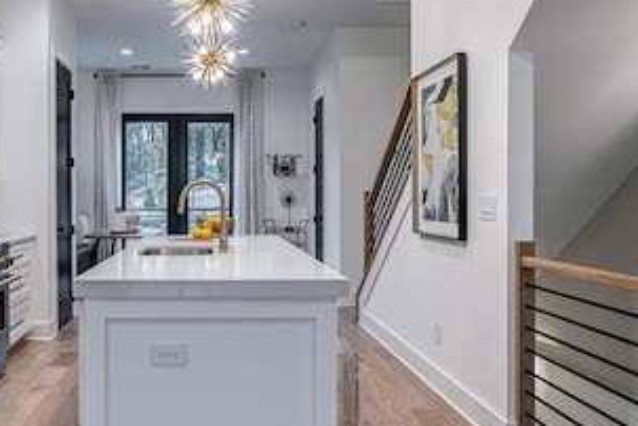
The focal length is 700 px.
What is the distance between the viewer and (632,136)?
4.15 m

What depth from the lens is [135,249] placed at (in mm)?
3587

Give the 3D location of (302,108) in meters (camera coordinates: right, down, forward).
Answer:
(-0.27, -1.44, 9.69)

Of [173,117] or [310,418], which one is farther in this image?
[173,117]

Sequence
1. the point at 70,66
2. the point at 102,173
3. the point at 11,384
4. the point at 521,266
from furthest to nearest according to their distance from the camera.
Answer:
the point at 102,173 > the point at 70,66 > the point at 11,384 > the point at 521,266

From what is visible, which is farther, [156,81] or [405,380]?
[156,81]

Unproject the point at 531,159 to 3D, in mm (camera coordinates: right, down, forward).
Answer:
(958, -250, 3416)

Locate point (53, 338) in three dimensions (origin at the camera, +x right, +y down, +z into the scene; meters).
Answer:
(-2.16, 1.03, 5.42)

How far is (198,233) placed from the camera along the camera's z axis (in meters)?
3.84

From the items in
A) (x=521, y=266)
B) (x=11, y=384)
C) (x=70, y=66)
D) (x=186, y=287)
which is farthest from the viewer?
(x=70, y=66)

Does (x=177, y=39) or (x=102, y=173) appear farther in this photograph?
(x=102, y=173)

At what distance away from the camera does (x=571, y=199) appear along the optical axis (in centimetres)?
450

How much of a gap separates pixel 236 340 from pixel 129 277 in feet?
1.41

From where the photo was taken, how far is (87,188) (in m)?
9.12

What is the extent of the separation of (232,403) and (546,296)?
127 inches

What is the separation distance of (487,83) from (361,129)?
369cm

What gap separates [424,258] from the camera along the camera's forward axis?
458 centimetres

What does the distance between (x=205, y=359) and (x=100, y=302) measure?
41 cm

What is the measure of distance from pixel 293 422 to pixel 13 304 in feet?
10.2

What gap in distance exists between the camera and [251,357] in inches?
94.7

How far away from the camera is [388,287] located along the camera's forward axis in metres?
5.48

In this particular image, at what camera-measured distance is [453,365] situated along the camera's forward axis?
4.10 metres

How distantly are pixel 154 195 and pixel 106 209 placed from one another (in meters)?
0.72
